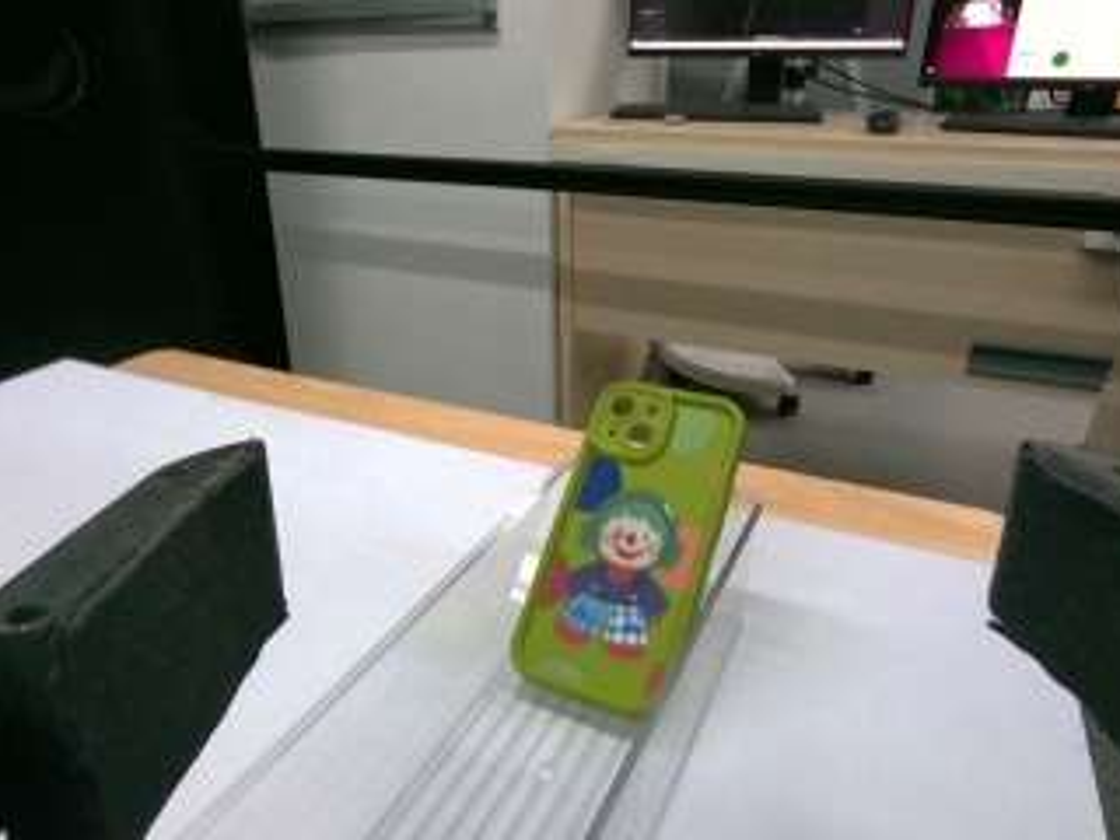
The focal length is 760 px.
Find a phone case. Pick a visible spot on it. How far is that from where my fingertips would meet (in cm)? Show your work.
Where the fingertips would meet: pixel (625, 463), depth ≈ 11.2 cm
Phone case: pixel (610, 607), depth ≈ 33.7 cm
Forward = object depth - fingertip depth = 33.7 - 11.2 = 22.5 cm
Right of the fingertips ≈ 1.1 cm
Down from the fingertips ≈ 7.7 cm
Distance = sqrt(forward^2 + right^2 + down^2) = sqrt(22.5^2 + 1.1^2 + 7.7^2) = 23.8 cm
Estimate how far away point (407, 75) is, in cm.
155.5
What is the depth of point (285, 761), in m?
0.227
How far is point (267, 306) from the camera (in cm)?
164.4
